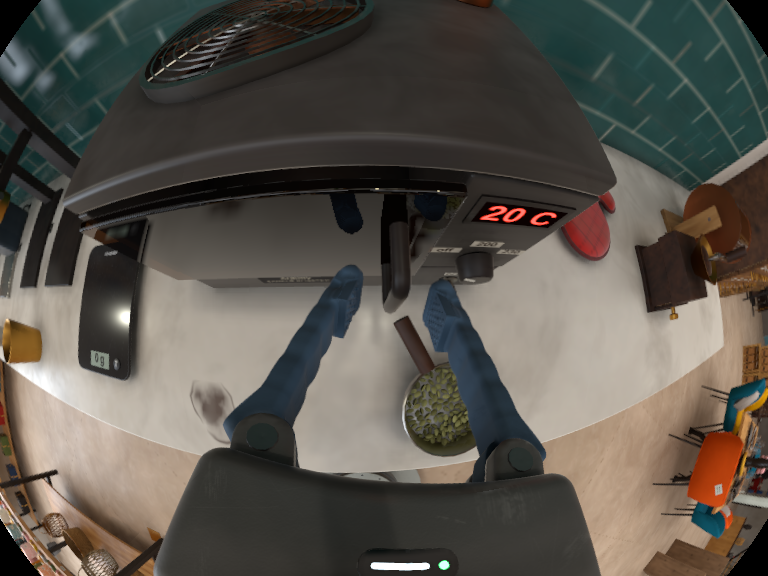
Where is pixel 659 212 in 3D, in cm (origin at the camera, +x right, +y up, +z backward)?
(72.8, 19.9, -42.5)

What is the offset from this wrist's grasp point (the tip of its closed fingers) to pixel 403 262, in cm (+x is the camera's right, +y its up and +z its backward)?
(0.3, 1.7, 4.5)

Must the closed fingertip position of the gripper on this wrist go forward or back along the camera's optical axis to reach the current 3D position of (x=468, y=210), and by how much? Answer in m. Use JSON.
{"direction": "back", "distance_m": 0.033}

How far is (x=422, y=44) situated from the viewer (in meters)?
0.110

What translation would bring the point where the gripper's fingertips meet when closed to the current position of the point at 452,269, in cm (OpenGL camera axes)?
(6.1, 2.3, -8.4)

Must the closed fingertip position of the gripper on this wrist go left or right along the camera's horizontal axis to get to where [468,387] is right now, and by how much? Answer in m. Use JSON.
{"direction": "right", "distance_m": 0.031}

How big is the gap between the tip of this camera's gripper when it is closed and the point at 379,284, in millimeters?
137

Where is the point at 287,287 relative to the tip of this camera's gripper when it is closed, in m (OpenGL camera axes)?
(-0.124, 0.006, -0.138)

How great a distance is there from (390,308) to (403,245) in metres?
0.052

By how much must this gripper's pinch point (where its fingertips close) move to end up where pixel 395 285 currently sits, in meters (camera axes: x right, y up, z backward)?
(-0.001, 0.006, 0.044)

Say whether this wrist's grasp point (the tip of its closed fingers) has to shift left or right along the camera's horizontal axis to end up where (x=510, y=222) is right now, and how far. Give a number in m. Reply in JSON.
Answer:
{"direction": "right", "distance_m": 0.072}

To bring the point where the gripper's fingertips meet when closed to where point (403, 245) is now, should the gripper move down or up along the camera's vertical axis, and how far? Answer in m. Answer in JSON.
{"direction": "up", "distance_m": 0.026}

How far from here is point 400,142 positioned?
0.092 metres

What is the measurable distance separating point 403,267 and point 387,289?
71 millimetres

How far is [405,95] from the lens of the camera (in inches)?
3.79

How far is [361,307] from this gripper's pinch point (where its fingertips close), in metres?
0.144

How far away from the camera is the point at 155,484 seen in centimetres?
87.7

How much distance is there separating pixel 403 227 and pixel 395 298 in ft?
0.121

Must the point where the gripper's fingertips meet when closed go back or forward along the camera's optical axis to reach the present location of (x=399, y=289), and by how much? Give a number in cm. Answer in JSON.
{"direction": "back", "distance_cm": 4.4}

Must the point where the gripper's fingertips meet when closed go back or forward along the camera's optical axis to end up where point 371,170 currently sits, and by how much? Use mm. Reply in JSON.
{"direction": "forward", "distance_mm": 92}
